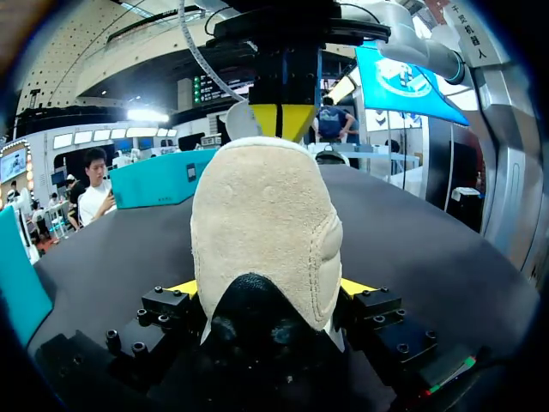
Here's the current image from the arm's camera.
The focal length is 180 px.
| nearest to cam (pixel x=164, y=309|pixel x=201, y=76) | Pixel x=164, y=309 |
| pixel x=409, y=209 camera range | 0.30 metres |
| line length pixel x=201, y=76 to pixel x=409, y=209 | 7.32 metres |
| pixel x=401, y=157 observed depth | 1.98 metres |
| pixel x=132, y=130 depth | 4.08 metres |
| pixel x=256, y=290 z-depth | 0.06 metres |
